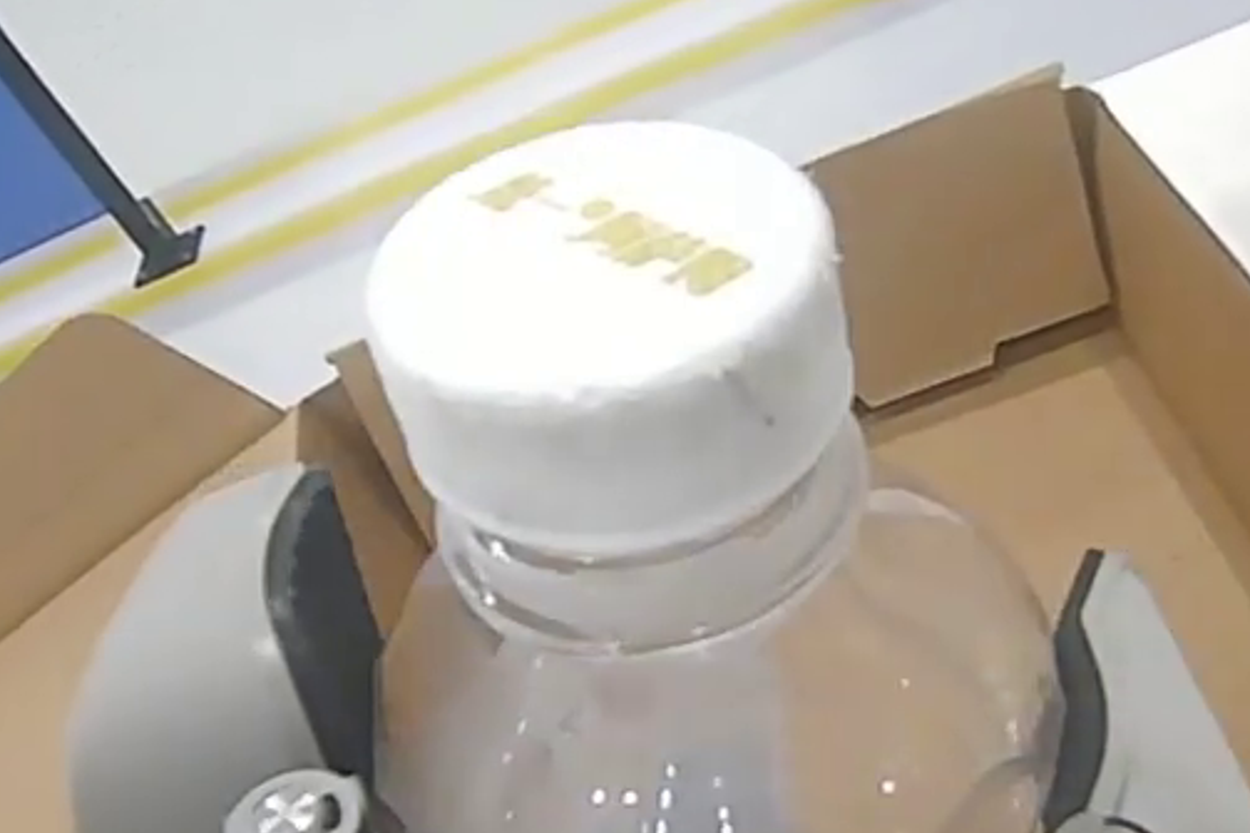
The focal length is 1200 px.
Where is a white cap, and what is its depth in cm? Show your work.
Pixel: (607, 322)
Edge pixels: (381, 375), (841, 305)
Span in the image = √((841 - 381)² + (375 - 305)²) = 465 px
True span ≈ 3.4 cm
Distance = focal length × true span / span in the image = 1200 × 3.4 / 465 = 8.8 cm
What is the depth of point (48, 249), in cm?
239.8
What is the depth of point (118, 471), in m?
0.328
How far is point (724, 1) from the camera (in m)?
2.252
